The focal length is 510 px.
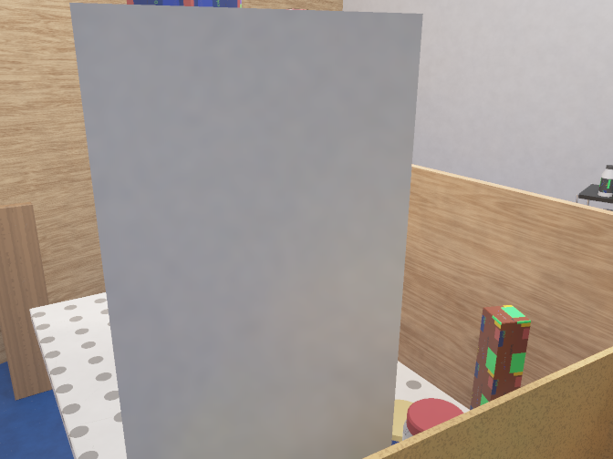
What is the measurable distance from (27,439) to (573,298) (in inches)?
78.55

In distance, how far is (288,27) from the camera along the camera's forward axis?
0.371 meters

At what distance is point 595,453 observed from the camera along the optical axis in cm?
55.1

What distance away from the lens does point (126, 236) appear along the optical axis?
40.5cm

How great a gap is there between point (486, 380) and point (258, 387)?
33.9 cm

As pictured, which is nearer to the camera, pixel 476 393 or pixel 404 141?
pixel 404 141

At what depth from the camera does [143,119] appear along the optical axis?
379 mm

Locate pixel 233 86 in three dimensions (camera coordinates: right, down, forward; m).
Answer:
(-0.053, -0.106, 0.379)

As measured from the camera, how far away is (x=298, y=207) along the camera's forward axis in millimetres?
414

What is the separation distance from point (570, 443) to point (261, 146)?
432 mm

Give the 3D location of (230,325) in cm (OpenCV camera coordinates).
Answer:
(-6.5, 8.2, 44.0)

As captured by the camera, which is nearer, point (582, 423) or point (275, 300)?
point (275, 300)

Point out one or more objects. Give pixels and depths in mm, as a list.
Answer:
- box (500, 353): 627 mm

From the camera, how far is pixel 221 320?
1.434ft

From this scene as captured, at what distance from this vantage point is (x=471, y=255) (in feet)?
3.342

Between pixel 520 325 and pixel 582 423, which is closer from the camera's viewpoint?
pixel 582 423

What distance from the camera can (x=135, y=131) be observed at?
38.1 cm

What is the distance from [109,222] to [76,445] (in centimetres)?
44.2
